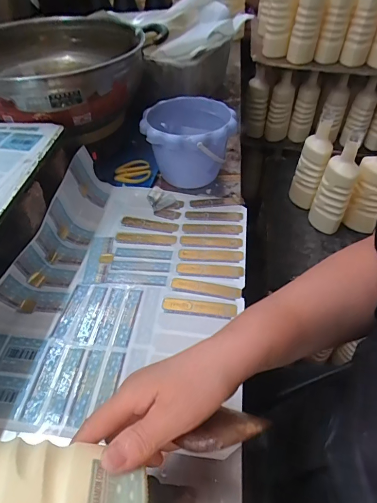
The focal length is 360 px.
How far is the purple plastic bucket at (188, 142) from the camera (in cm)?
62.3
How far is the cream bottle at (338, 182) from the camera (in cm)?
88.6
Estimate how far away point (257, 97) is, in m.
1.234
